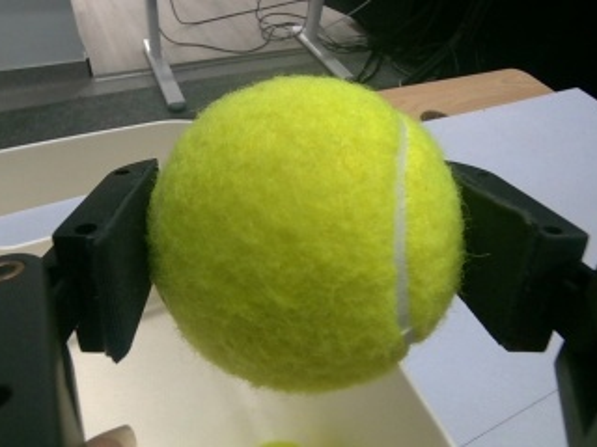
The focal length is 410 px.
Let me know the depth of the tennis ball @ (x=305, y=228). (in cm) Estimated at 7.2 centimetres.
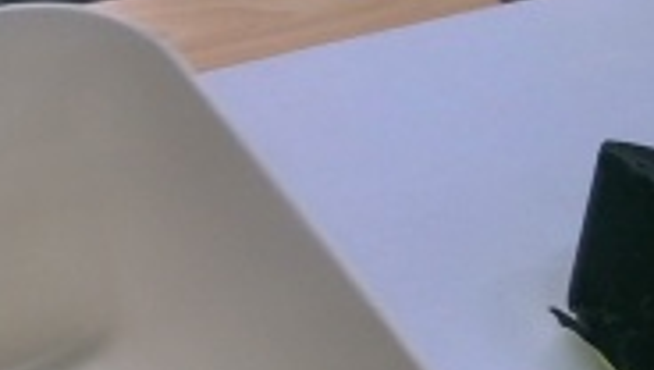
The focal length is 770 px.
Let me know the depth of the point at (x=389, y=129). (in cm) Estimated at 40.8 centimetres.
